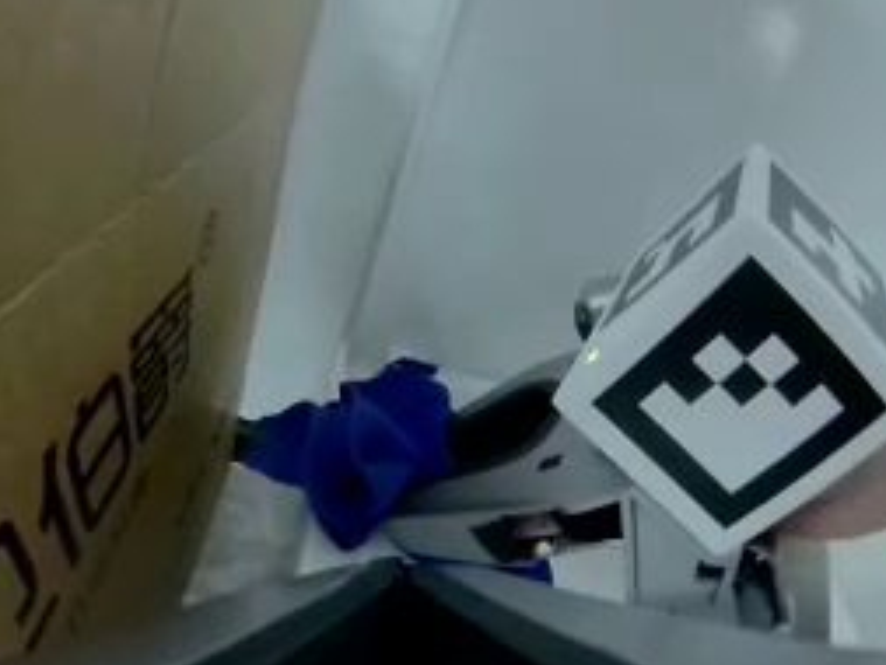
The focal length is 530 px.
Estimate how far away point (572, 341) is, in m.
0.323
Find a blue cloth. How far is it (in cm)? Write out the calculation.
Pixel: (358, 453)
Opposite edges: (333, 403), (384, 519)
Span in the image = √((384 − 333)² + (519 − 403)²) = 127 px
Physical span ≈ 5.1 cm
Distance from the camera = focal length × physical span ÷ span in the image = 530 × 5.1 ÷ 127 = 21.3 cm
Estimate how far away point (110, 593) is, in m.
0.261
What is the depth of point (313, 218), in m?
0.559
